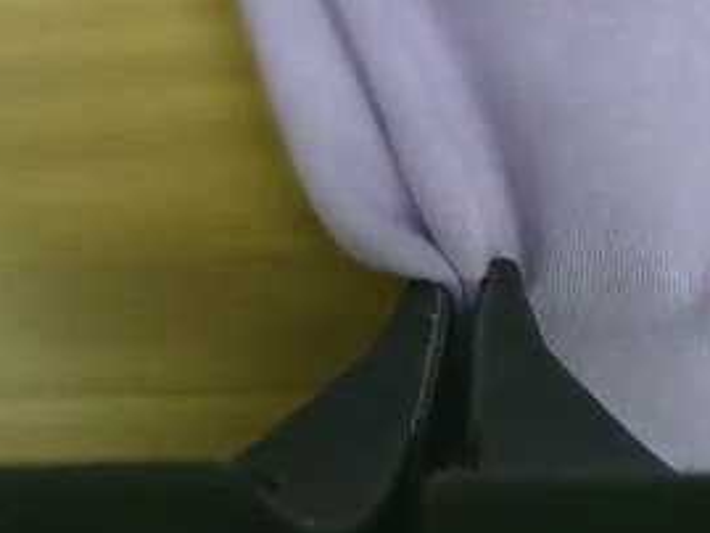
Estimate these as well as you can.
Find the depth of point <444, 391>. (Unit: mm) 105 millimetres
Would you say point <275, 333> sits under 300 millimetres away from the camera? yes
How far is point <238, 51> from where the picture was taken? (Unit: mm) 136 millimetres
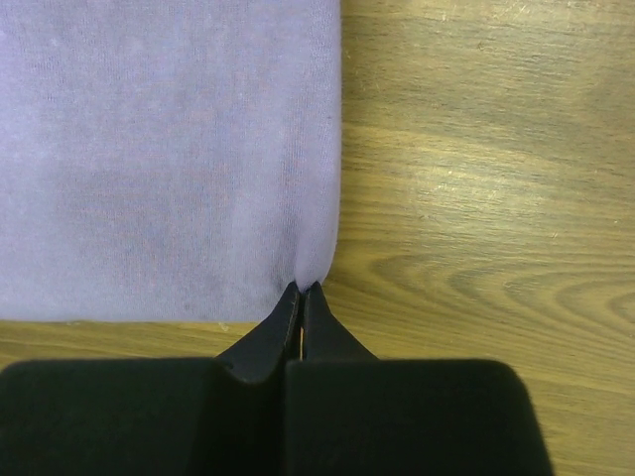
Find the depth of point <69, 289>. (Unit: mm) 158 millimetres
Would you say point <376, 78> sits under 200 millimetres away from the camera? yes
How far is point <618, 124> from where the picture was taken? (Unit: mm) 115 millimetres
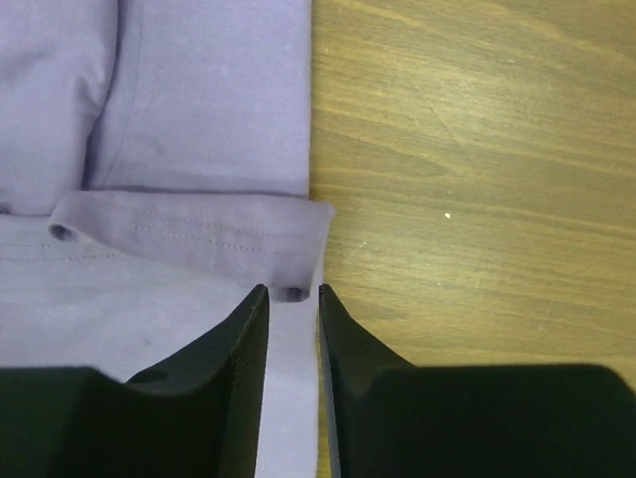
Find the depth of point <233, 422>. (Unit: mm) 89 millimetres
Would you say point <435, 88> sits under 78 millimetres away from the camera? no
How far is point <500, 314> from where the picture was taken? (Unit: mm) 213 millimetres
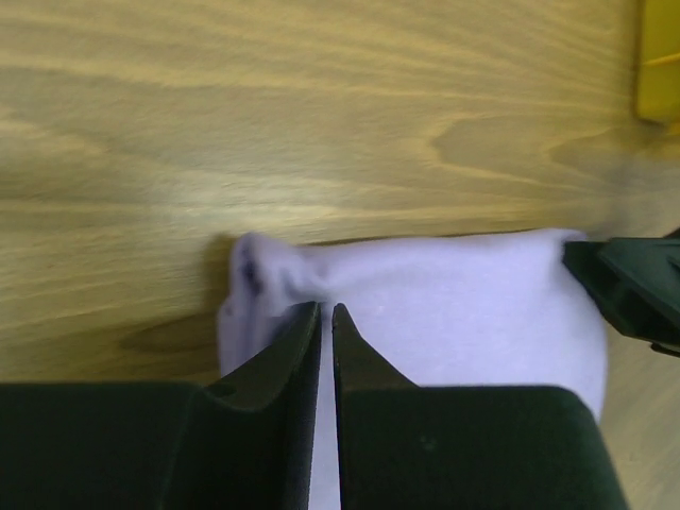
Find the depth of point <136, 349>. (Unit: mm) 130 millimetres
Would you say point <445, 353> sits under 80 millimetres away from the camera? no
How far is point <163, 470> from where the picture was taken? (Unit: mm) 29 millimetres
